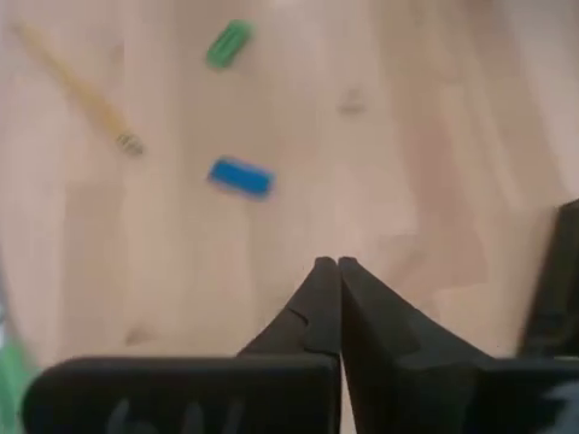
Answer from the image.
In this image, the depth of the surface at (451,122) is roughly 34.4 cm.
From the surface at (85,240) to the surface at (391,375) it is 30.4 cm.
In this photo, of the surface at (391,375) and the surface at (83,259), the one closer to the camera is the surface at (391,375).
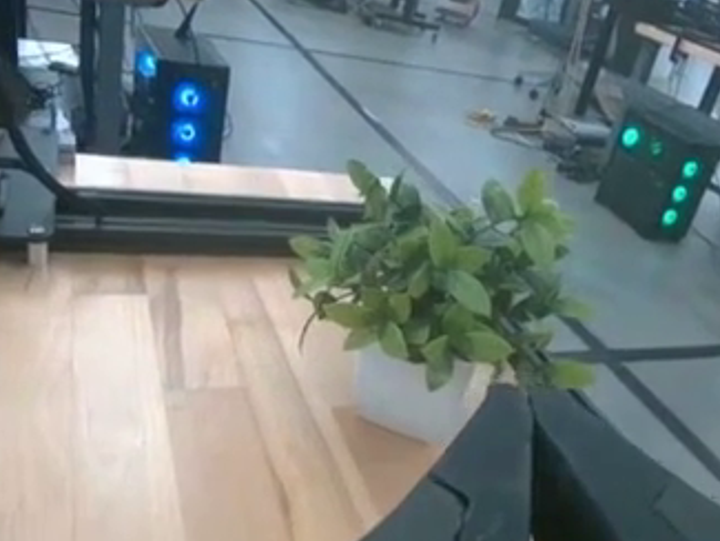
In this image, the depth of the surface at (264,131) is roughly 350.9 cm.
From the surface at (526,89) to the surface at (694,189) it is 222.6 cm.
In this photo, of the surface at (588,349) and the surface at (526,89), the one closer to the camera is the surface at (588,349).
